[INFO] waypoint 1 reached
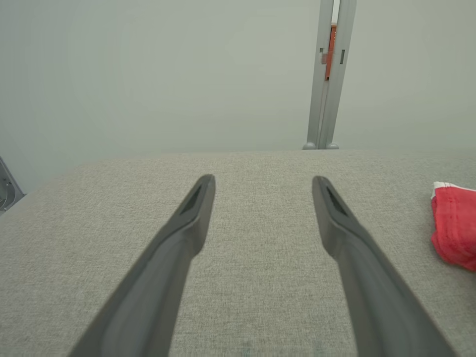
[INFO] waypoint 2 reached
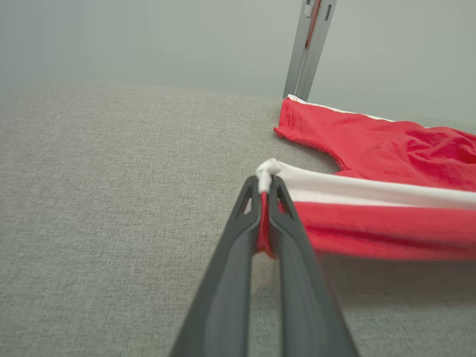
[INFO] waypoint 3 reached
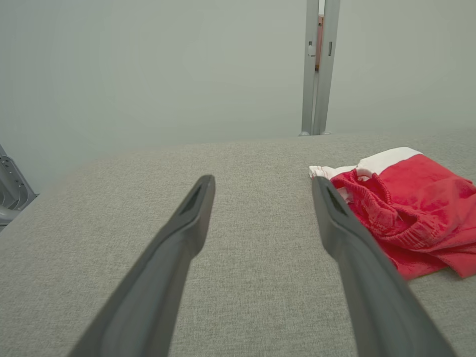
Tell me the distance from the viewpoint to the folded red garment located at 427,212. 19.2 cm
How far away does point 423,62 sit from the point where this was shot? 61.7 cm
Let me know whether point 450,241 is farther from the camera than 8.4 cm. Yes
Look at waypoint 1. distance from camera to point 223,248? 23.8 cm
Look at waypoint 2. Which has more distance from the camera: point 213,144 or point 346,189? Point 213,144
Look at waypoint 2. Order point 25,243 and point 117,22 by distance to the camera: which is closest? Point 25,243
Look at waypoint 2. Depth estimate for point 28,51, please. 63.9 cm
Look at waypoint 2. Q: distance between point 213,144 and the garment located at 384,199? 19.4 cm
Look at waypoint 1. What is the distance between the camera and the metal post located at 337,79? 60.9 cm
